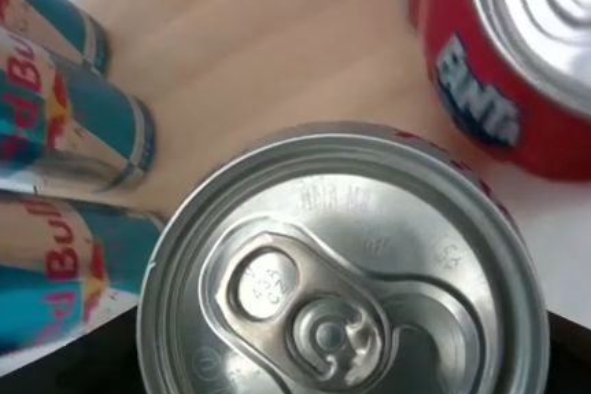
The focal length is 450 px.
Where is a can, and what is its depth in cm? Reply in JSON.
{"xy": [343, 330], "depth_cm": 7.0}
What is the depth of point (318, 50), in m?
0.193
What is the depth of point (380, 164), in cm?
7.1
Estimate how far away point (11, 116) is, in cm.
13.8
